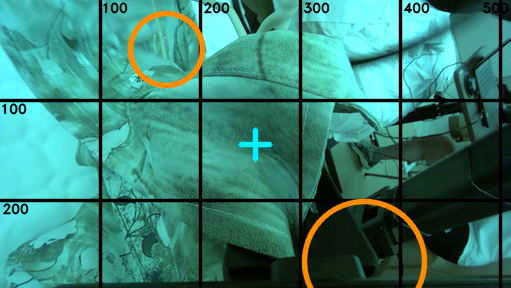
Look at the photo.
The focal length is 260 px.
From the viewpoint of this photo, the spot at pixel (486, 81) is one hundred three centimetres away.
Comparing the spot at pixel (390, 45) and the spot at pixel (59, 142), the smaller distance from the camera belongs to the spot at pixel (59, 142).
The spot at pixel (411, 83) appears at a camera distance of one hundred two centimetres.
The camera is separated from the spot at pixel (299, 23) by ninety-five centimetres.
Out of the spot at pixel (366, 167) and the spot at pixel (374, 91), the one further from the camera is the spot at pixel (366, 167).
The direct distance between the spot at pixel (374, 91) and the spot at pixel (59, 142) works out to ninety-two centimetres.
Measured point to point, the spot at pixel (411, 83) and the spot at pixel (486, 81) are thirty-one centimetres apart.
